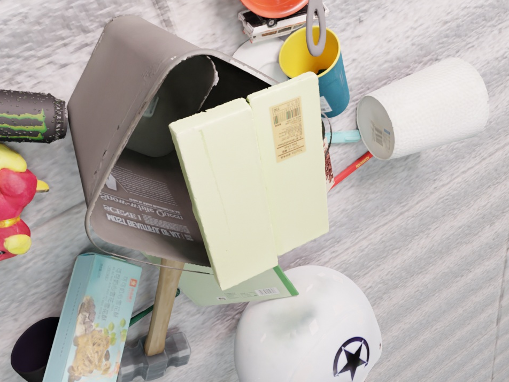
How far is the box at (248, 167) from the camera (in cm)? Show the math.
Edges: (223, 103), (277, 265)
Actual span ≈ 15.5 cm
Span in the image = √((277 - 223)² + (265 - 103)²) = 171 px
Focal length ≈ 490 px
Distance = focal length · actual span / span in the image = 490 · 15.5 / 171 = 44.4 cm
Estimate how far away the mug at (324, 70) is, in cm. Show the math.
Edges: (328, 29), (328, 117)
Actual span ≈ 11.8 cm
Span in the image = 117 - 29 = 88 px
Distance = focal length · actual span / span in the image = 490 · 11.8 / 88 = 65.7 cm
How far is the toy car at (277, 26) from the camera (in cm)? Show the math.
Edges: (238, 20), (306, 15)
Actual span ≈ 8.4 cm
Span in the image = √((306 - 238)² + (20 - 15)²) = 68 px
Distance = focal length · actual span / span in the image = 490 · 8.4 / 68 = 60.5 cm
